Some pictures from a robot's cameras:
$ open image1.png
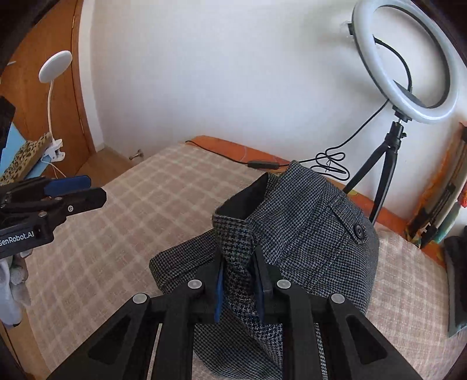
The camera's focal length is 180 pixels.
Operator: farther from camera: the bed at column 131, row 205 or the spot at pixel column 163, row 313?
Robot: the bed at column 131, row 205
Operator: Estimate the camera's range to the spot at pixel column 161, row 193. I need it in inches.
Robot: approximately 13.1 inches
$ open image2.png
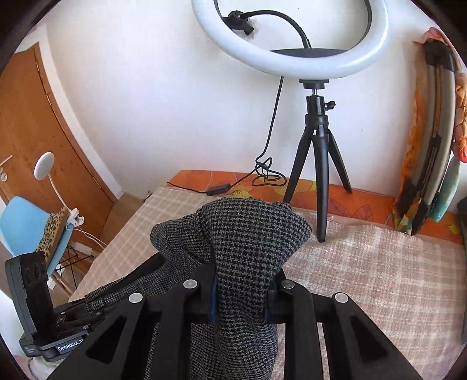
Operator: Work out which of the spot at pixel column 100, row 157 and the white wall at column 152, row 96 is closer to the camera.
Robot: the white wall at column 152, row 96
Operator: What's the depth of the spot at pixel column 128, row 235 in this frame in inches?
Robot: approximately 18.2 inches
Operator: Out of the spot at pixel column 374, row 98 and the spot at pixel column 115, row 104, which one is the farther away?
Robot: the spot at pixel column 115, row 104
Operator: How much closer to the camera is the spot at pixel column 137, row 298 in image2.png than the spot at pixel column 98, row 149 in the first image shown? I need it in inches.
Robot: 40.4 inches
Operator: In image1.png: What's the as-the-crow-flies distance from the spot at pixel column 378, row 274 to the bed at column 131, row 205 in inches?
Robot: approximately 18.2 inches
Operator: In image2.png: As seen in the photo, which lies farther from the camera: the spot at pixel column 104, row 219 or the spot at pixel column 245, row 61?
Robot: the spot at pixel column 104, row 219
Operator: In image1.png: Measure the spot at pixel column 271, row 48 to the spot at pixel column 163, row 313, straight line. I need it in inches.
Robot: approximately 18.2 inches
